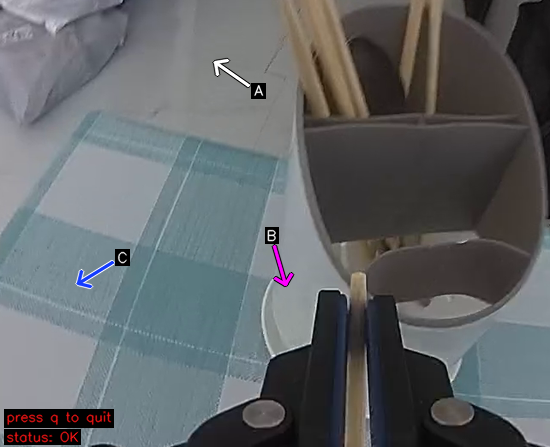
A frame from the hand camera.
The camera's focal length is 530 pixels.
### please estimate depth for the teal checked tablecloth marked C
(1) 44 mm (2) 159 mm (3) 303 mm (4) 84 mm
3

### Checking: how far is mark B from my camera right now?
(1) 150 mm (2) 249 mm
2

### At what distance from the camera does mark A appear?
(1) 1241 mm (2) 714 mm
1

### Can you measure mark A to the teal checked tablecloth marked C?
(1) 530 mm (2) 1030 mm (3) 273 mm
2

